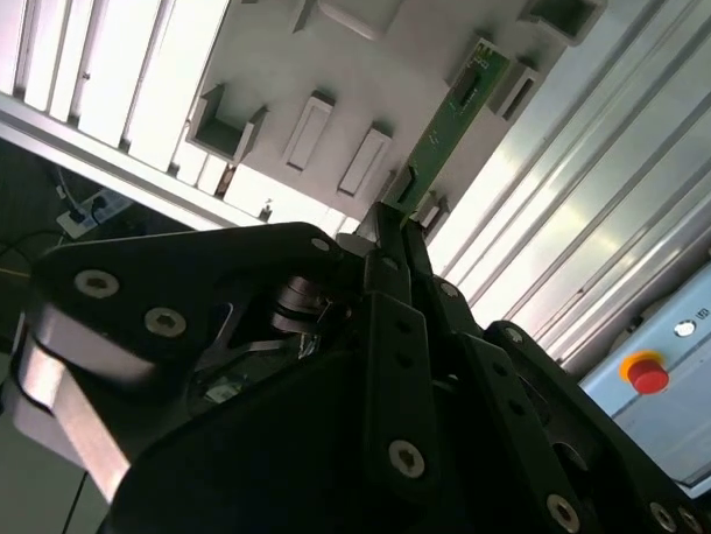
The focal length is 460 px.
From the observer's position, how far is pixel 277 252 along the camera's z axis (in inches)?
4.08

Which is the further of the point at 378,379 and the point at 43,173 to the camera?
the point at 43,173

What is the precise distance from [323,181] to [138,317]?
29.4 cm

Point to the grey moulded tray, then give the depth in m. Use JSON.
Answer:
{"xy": [340, 67], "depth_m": 0.312}

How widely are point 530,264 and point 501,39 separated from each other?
7.38 inches

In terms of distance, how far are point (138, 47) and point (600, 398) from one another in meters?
0.481

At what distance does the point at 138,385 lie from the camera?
2.69 inches

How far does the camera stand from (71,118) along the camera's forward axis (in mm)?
350

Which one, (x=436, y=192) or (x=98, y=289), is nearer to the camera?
(x=98, y=289)

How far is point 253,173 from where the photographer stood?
36.4 centimetres

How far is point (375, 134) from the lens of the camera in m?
0.325

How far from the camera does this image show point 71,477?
1.452 metres

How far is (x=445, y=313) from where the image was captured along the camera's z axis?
0.378 ft

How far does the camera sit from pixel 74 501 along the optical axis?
1.336 m

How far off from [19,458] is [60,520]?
228mm

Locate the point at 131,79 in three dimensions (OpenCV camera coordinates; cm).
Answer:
(-16.2, -13.5, 33.0)

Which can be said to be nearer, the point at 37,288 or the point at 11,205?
the point at 37,288

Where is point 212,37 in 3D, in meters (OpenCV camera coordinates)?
(-0.098, -0.157, 0.313)
